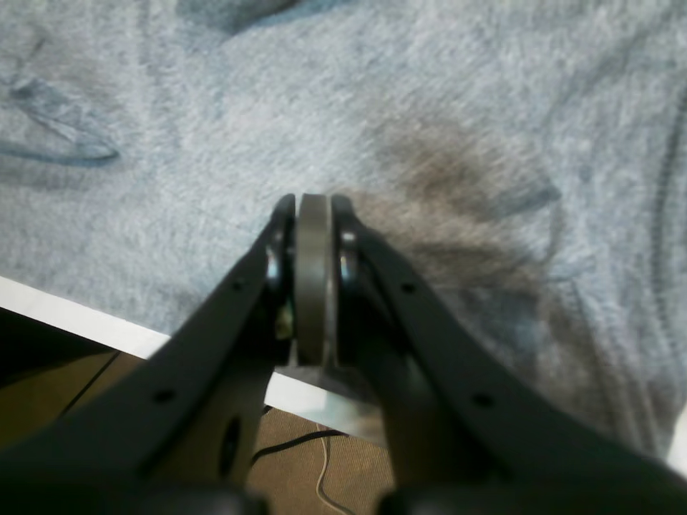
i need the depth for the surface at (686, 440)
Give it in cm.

Close to 12.2 centimetres.

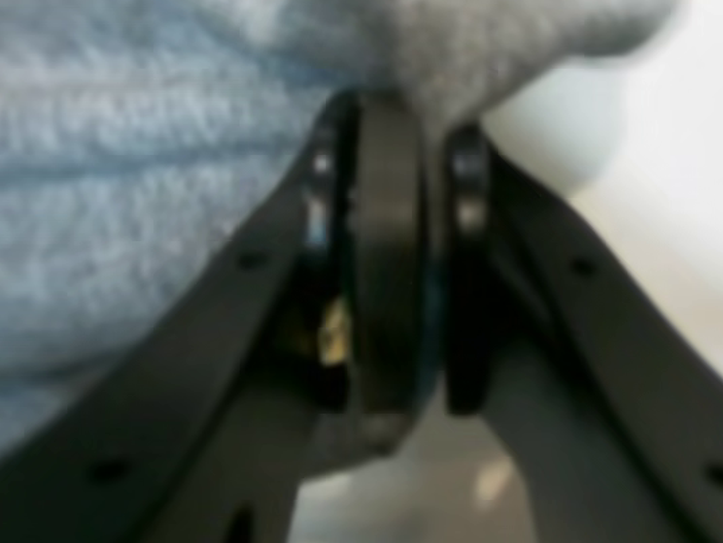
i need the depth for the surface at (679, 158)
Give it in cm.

Close to 19.5 centimetres.

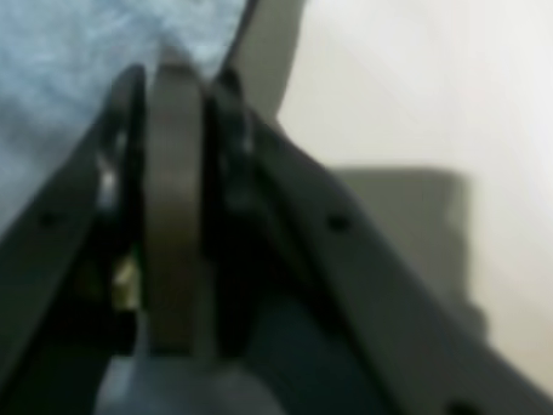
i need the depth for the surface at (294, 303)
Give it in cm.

Close to 8.2 centimetres.

